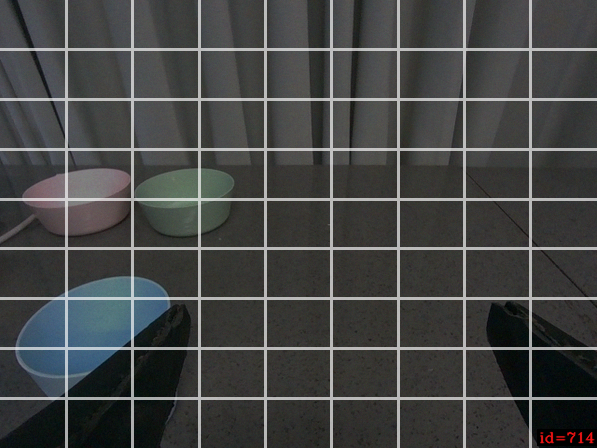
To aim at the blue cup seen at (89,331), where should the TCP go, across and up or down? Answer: Left 5.8 inches, down 4.4 inches.
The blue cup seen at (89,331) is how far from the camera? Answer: About 9.6 inches.
